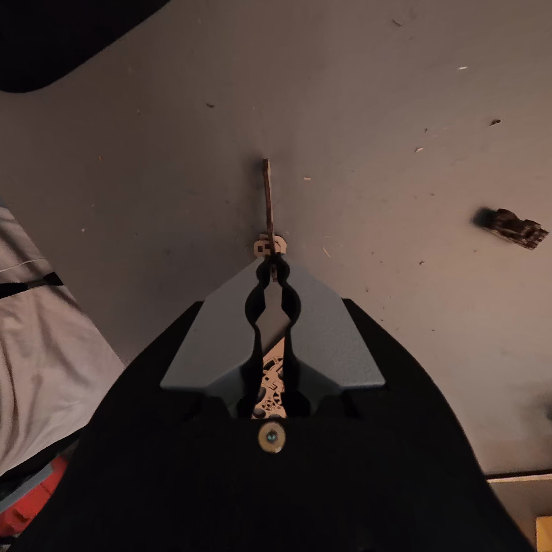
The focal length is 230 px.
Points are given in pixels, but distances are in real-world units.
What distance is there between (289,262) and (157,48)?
0.14 meters

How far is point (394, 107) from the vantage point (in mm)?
128

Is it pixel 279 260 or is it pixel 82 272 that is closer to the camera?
pixel 279 260

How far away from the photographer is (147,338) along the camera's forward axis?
0.20 m

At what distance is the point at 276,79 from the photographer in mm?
128

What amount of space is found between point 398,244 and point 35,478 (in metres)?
1.74

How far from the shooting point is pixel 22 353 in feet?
0.74

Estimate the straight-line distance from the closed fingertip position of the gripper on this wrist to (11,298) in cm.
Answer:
26.2

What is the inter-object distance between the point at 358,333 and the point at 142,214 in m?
0.16

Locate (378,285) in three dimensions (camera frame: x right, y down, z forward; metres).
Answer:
(0.073, 0.007, 0.165)

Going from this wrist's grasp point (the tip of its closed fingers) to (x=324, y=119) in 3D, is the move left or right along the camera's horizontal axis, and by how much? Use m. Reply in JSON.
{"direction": "right", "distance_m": 0.029}

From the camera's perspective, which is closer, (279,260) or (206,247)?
(279,260)

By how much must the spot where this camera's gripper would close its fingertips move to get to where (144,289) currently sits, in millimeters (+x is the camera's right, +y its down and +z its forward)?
(-104, 24, 33)

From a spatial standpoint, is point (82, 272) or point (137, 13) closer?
point (137, 13)

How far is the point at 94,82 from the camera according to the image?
0.14m

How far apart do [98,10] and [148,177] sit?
0.08m

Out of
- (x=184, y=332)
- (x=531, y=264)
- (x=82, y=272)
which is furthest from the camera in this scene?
(x=82, y=272)

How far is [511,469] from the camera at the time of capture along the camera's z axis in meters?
0.21

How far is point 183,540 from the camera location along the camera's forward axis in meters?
0.04

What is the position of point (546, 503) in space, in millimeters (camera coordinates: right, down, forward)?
(261, 220, 223)

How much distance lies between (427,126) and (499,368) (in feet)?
0.60

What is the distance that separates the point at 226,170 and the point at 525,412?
299 millimetres

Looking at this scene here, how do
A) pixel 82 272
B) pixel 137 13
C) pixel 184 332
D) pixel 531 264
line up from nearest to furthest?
1. pixel 184 332
2. pixel 137 13
3. pixel 531 264
4. pixel 82 272

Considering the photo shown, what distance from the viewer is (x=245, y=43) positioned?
0.407ft

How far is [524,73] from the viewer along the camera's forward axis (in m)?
0.12

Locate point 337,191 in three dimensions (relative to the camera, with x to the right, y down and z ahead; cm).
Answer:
(3.8, -5.3, 14.6)

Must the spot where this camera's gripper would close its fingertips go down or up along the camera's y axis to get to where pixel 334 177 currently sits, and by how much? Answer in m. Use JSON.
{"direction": "up", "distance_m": 0.048}
